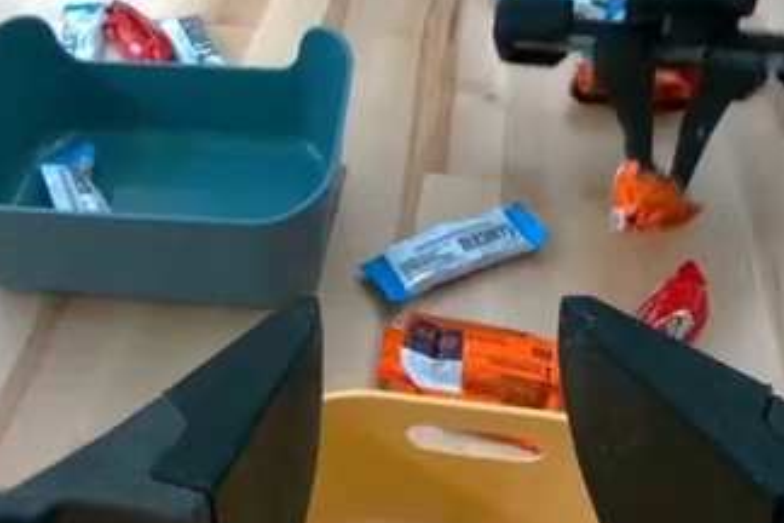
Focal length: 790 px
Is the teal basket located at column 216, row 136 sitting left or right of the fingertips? left
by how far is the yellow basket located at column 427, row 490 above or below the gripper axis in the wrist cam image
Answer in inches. 5.8 down
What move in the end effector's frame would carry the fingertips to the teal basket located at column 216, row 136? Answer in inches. 4.0 to the left, 2.8 down, 13.5 forward
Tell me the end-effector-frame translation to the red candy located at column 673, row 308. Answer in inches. 5.0 to the right, 4.6 down, 8.7 forward
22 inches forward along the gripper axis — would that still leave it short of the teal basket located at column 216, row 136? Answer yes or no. no
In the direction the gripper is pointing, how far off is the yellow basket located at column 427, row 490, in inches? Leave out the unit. 5.4
